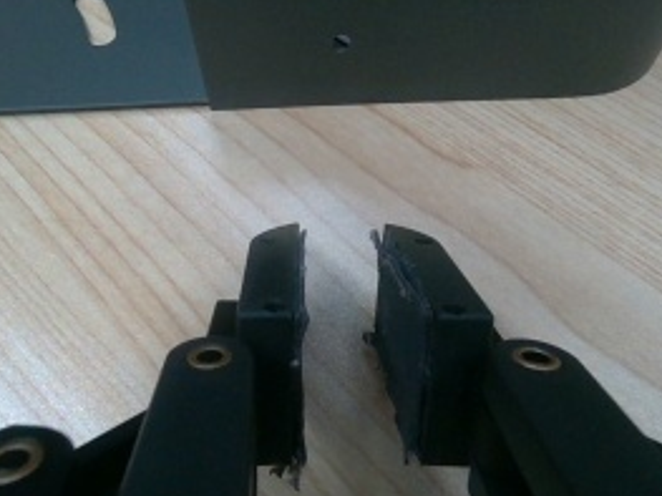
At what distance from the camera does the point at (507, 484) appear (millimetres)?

Somewhere near 68 millimetres.

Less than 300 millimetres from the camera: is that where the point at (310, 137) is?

Yes.

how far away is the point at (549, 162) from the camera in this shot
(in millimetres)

Roughly 134 millimetres.

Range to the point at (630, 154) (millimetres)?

It's about 135 millimetres away.

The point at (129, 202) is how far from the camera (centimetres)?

About 12.5 centimetres.

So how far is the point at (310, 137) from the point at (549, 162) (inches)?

They're about 2.2 inches apart.

